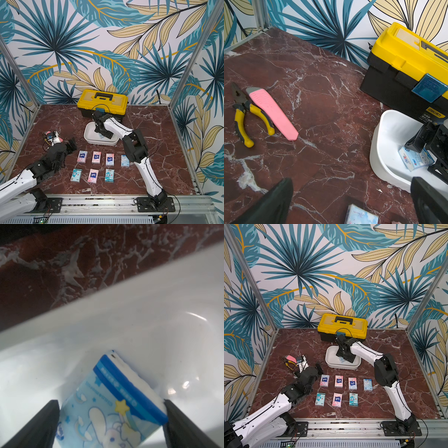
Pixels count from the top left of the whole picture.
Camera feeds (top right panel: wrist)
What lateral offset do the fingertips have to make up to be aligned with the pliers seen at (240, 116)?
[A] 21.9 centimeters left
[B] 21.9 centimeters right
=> [A]
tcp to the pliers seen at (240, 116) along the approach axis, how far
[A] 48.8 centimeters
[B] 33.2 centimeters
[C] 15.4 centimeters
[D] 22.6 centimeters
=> [C]
